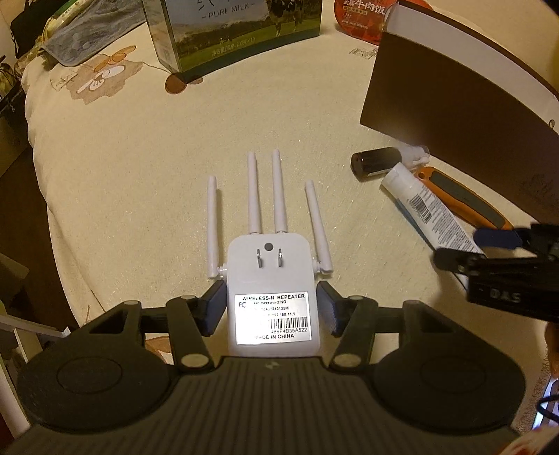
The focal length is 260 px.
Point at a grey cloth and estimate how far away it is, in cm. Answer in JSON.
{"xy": [84, 44], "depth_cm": 46.5}
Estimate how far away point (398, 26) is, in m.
0.310
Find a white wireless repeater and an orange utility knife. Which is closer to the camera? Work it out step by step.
White wireless repeater: pixel (268, 272), depth ≈ 13.6 cm
Orange utility knife: pixel (461, 200), depth ≈ 20.7 cm
Compare the depths: 13.6 < 20.7
Closer to the camera: white wireless repeater
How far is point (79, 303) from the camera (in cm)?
19.8
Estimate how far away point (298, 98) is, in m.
0.297
